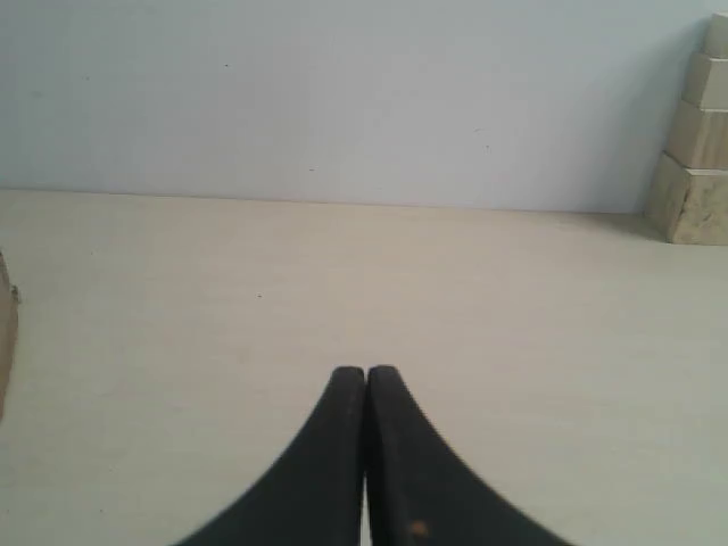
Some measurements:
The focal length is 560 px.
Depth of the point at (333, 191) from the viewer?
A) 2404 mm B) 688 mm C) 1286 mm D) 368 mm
B

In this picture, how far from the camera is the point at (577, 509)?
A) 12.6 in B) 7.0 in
A

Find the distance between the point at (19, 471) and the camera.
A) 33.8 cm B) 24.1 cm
A

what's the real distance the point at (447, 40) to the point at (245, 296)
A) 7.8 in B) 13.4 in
B

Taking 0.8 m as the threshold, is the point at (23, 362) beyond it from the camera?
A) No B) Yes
A

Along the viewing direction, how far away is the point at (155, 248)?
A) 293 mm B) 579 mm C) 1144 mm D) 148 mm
B

